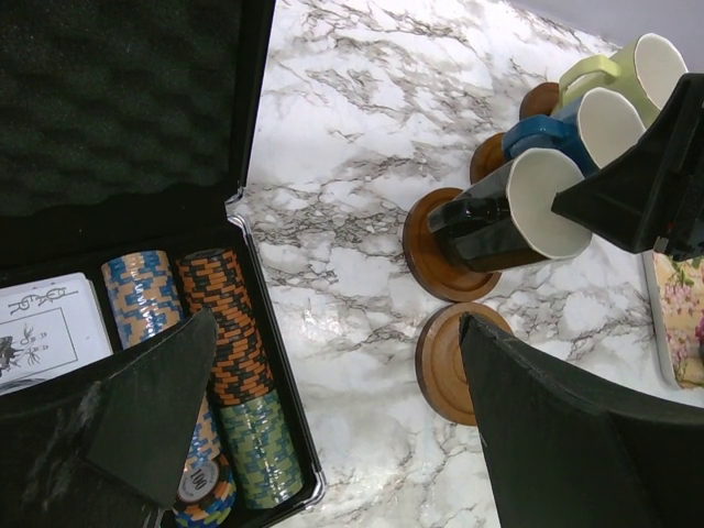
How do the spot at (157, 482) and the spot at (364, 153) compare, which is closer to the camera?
the spot at (157, 482)
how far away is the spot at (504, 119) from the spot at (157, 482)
approximately 0.478 meters
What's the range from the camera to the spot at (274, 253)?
approximately 0.345 meters
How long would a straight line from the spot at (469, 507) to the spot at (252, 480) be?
approximately 0.207 meters
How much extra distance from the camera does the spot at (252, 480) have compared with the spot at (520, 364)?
approximately 0.171 meters
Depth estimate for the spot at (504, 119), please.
approximately 0.474 meters
